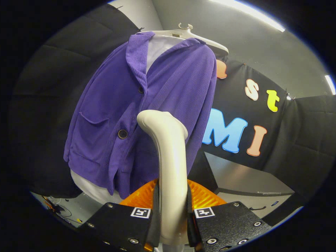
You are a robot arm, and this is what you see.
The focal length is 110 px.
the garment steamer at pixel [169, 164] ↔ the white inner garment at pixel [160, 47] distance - 34.5 cm
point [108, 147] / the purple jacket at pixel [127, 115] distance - 8.6 cm
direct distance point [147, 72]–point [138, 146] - 19.8 cm
